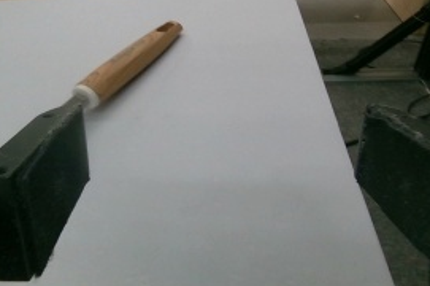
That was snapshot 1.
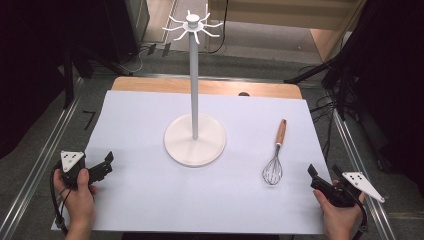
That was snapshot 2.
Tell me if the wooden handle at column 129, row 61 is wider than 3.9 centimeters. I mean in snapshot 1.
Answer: No.
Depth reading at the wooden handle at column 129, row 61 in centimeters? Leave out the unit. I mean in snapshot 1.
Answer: 24.7
